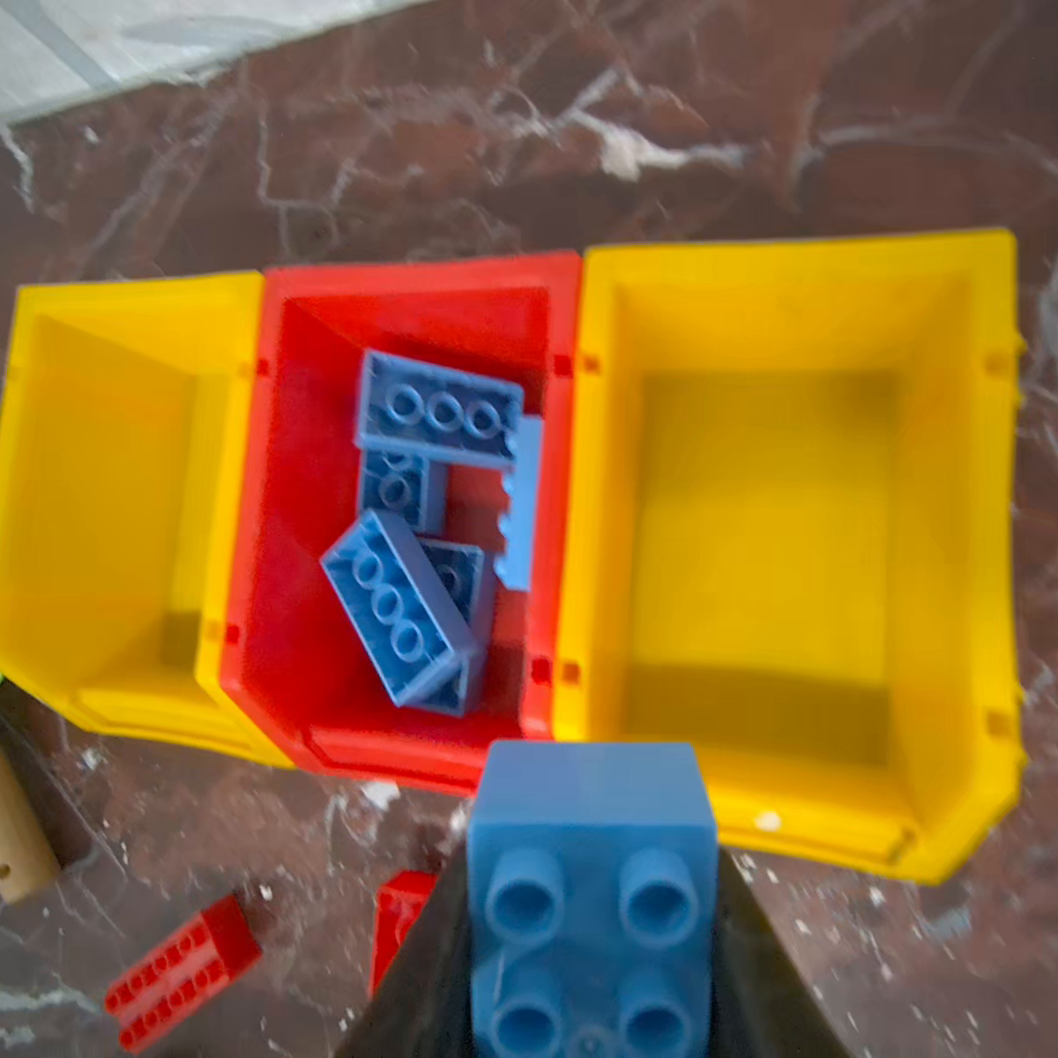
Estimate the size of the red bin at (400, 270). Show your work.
Actual span: about 18.4 cm
Edges: (377, 778), (416, 264)
Apparent span = sqrt((416 - 377)^2 + (778 - 264)^2) = 515 px
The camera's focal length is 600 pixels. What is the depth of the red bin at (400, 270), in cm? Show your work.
Depth = focal length * actual span / apparent span = 600 * 18.4 / 515 = 21.4 cm
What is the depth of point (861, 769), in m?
0.222
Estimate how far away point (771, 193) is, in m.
0.255
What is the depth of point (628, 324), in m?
0.201
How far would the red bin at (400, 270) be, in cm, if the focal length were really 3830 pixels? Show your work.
Depth = focal length * actual span / apparent span = 3830 * 18.4 / 515 = 136.8 cm
